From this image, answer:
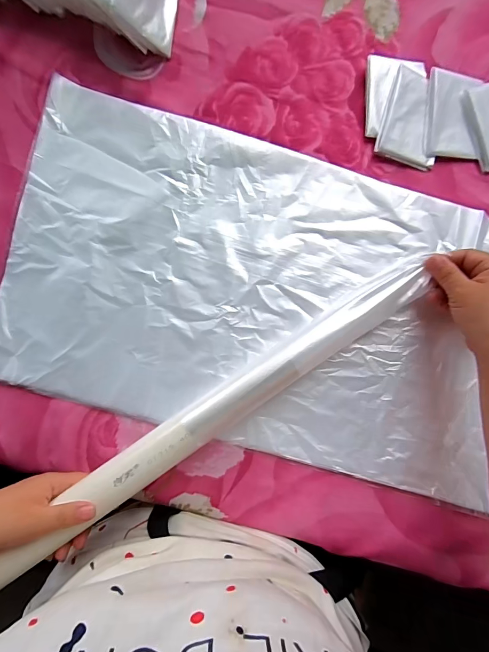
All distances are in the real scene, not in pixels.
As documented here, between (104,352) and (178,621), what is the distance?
9.62 inches

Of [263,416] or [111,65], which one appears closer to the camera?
[263,416]

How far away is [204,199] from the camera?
371mm

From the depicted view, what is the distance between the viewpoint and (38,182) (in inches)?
14.44

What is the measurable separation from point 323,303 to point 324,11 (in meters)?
0.31

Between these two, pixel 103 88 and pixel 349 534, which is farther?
pixel 103 88

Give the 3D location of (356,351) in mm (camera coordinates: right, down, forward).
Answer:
(119, 30, 355)

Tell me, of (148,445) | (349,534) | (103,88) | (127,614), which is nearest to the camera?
(127,614)

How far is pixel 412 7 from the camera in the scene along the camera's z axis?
1.317 ft

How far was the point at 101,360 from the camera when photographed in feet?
1.15

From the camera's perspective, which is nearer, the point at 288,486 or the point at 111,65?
the point at 288,486

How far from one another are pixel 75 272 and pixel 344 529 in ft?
1.26

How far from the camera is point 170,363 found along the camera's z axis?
35.5cm

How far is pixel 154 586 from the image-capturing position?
0.713 feet

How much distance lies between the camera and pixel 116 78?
0.39m

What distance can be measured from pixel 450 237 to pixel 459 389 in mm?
162

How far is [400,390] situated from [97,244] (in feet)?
1.14

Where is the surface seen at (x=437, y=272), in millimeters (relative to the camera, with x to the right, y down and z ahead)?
(188, -49, 333)

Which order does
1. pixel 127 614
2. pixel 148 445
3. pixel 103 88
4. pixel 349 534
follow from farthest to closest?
pixel 103 88, pixel 349 534, pixel 148 445, pixel 127 614

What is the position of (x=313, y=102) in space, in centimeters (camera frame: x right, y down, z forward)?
(7.4, -23.0, 38.8)

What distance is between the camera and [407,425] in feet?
1.13

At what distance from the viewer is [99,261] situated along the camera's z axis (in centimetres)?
35.9

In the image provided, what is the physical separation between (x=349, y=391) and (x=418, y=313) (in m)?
0.11
